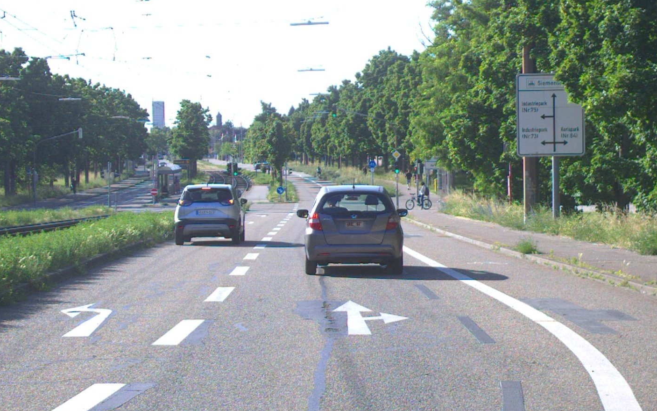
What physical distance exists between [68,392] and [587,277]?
557 inches

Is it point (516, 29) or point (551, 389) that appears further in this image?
point (516, 29)

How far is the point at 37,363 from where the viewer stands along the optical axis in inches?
541

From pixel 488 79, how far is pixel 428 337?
170 feet

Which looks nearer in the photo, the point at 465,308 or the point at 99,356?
the point at 99,356

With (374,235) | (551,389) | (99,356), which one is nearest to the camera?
(551,389)

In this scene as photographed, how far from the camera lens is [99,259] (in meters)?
28.5

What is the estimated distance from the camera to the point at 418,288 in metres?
22.4

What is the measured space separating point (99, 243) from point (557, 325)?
14.8 metres

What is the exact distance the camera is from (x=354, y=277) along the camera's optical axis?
81.4ft

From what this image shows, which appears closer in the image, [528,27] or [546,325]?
[546,325]

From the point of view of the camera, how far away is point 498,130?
212 feet

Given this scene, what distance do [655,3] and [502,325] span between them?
14.1 metres

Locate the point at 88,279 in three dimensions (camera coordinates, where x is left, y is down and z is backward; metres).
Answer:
(3.73, 1.15, -24.98)

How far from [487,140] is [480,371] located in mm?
53428

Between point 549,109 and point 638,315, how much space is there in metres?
32.3

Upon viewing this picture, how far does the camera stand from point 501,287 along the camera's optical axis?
22.6 metres

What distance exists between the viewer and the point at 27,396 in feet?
38.4

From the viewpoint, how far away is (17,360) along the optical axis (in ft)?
46.1

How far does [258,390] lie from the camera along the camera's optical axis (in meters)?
11.8

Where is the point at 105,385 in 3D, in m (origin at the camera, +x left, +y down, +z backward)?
(1.69, 1.36, -12.14)

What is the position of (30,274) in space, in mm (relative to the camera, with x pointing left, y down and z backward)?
(4189, 965, -22591)

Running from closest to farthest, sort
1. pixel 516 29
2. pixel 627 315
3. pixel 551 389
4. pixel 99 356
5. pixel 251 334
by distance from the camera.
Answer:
pixel 551 389 < pixel 99 356 < pixel 251 334 < pixel 627 315 < pixel 516 29
